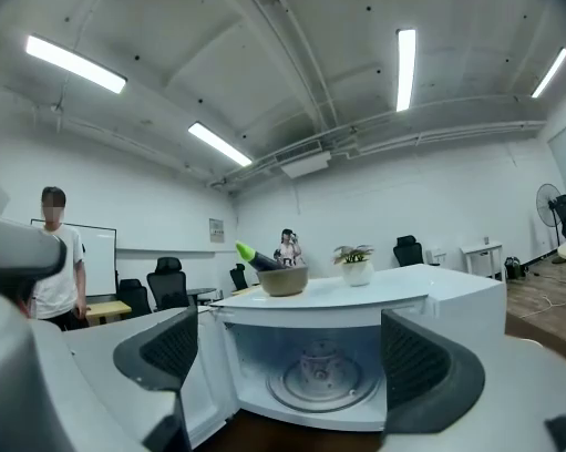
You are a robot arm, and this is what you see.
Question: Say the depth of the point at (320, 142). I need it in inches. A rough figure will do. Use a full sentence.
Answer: From where the picture was taken, the point at (320, 142) is about 122 in away.

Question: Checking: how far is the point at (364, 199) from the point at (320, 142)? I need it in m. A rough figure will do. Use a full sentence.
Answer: The 3D distance between the point at (364, 199) and the point at (320, 142) comes to 1.48 m.

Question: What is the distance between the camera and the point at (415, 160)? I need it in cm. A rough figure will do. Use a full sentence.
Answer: From the viewpoint of this photo, the point at (415, 160) is 286 cm away.

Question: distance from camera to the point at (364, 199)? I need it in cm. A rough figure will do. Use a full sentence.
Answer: In this image, the depth of the point at (364, 199) is roughly 327 cm.

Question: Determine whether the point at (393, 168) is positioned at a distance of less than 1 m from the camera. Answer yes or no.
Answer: no

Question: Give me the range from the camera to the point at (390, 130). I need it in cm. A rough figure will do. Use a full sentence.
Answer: The depth of the point at (390, 130) is 303 cm.

